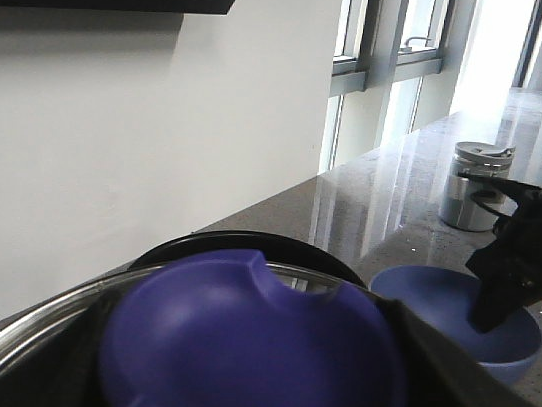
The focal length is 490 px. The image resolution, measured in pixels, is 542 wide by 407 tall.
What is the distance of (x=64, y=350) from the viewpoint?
0.262 ft

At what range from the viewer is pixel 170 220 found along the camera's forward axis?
63.8cm

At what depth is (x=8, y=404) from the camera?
65 mm

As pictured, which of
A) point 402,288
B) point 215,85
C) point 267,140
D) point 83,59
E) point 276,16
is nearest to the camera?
point 83,59

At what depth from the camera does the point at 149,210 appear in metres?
0.60

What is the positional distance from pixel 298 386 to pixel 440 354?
24 mm

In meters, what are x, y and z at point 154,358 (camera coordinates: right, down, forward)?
(-0.020, 0.027, 0.087)

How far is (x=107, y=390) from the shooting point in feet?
0.26

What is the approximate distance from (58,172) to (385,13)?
55.01 inches

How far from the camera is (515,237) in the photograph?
0.44 meters

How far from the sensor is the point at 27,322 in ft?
0.60

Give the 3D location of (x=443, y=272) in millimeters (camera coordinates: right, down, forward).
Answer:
(184, 74, 541)

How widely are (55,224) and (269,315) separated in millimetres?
451

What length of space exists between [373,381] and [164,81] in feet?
1.69

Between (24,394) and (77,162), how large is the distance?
17.98 inches

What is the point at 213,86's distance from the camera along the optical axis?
62.4cm

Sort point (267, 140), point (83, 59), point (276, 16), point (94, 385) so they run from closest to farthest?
point (94, 385), point (83, 59), point (276, 16), point (267, 140)

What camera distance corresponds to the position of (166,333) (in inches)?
3.63

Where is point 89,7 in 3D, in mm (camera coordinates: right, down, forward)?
(-143, -154, 381)

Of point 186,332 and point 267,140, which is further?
point 267,140

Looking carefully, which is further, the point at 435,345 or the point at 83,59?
the point at 83,59

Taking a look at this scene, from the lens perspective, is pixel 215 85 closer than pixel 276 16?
Yes

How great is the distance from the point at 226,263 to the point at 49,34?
403 mm
